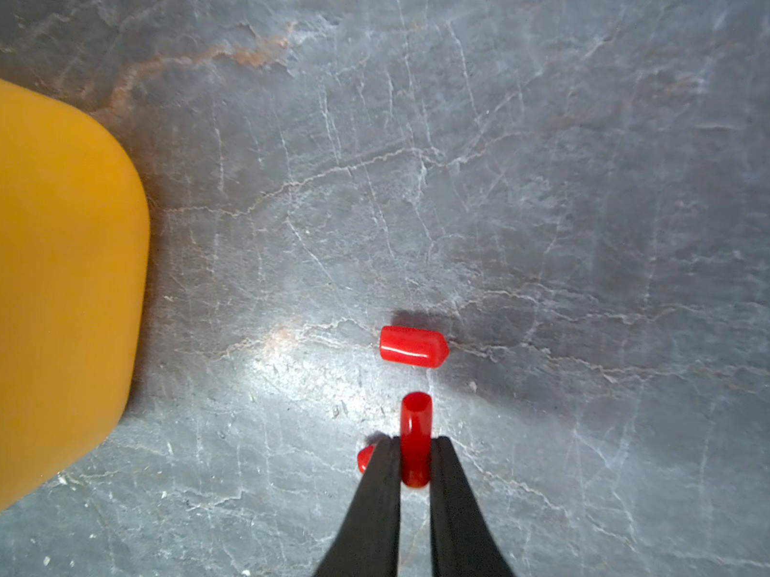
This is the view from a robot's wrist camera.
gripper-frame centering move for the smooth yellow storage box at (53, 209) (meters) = left: 0.11; up: 0.06
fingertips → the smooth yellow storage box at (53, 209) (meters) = 0.13
